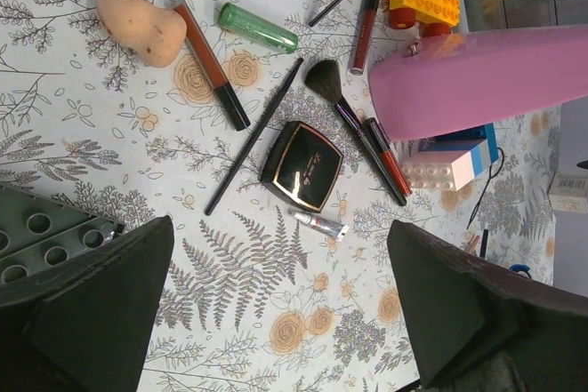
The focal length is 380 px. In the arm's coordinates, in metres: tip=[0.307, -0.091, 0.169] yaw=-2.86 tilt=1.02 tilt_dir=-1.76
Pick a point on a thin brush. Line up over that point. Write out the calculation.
Thin brush: pixel (322, 78)
Where the gripper would land: (154, 206)
Gap right in the picture ≈ 0.145 m
Gap up in the picture ≈ 0.111 m
Picture right, in the arm's axes = (cos(yaw), sin(yaw)) = (cos(-2.86), sin(-2.86)) = (-0.961, -0.278)
Picture up, in the arm's axes = (-sin(yaw), cos(yaw)) = (0.278, -0.961)
Move = gap right × picture right + gap up × picture up = 0.145 × (-0.961, -0.278) + 0.111 × (0.278, -0.961) = (-0.108, -0.147) m
New position = tip + move = (0.307, -0.091) + (-0.108, -0.147) = (0.199, -0.238) m
Length of the move = √((-0.108)² + (-0.147)²) = 0.182 m
Already lined up (within 0.02 m)? 0.182 ≥ 0.02, so no
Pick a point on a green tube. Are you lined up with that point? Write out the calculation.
Green tube: pixel (241, 22)
Where the gripper would land: (154, 206)
Gap right in the picture ≈ 0.059 m
Gap up in the picture ≈ 0.140 m
Picture right, in the arm's axes = (cos(yaw), sin(yaw)) = (cos(-2.86), sin(-2.86)) = (-0.961, -0.278)
Picture up, in the arm's axes = (-sin(yaw), cos(yaw)) = (0.278, -0.961)
Move = gap right × picture right + gap up × picture up = 0.059 × (-0.961, -0.278) + 0.140 × (0.278, -0.961) = (-0.018, -0.151) m
New position = tip + move = (0.307, -0.091) + (-0.018, -0.151) = (0.289, -0.242) m
Length of the move = √((-0.018)² + (-0.151)²) = 0.152 m
Lined up (within 0.02 m)? 0.152 ≥ 0.02, so no
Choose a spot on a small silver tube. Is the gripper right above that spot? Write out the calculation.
Small silver tube: pixel (330, 228)
Where the gripper would land: (154, 206)
Gap right in the picture ≈ 0.164 m
Gap up in the picture ≈ -0.027 m
Picture right, in the arm's axes = (cos(yaw), sin(yaw)) = (cos(-2.86), sin(-2.86)) = (-0.961, -0.278)
Picture up, in the arm's axes = (-sin(yaw), cos(yaw)) = (0.278, -0.961)
Move = gap right × picture right + gap up × picture up = 0.164 × (-0.961, -0.278) + (-0.027) × (0.278, -0.961) = (-0.165, -0.020) m
New position = tip + move = (0.307, -0.091) + (-0.165, -0.020) = (0.142, -0.111) m
Length of the move = √((-0.165)² + (-0.020)²) = 0.166 m
Lined up (within 0.02 m)? 0.166 ≥ 0.02, so no
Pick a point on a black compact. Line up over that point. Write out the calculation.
Black compact: pixel (304, 161)
Where the gripper would land: (154, 206)
Gap right in the picture ≈ 0.123 m
Gap up in the picture ≈ 0.035 m
Picture right, in the arm's axes = (cos(yaw), sin(yaw)) = (cos(-2.86), sin(-2.86)) = (-0.961, -0.278)
Picture up, in the arm's axes = (-sin(yaw), cos(yaw)) = (0.278, -0.961)
Move = gap right × picture right + gap up × picture up = 0.123 × (-0.961, -0.278) + 0.035 × (0.278, -0.961) = (-0.108, -0.068) m
New position = tip + move = (0.307, -0.091) + (-0.108, -0.068) = (0.199, -0.159) m
Length of the move = √((-0.108)² + (-0.068)²) = 0.128 m
Already lined up (within 0.02 m)? 0.128 ≥ 0.02, so no
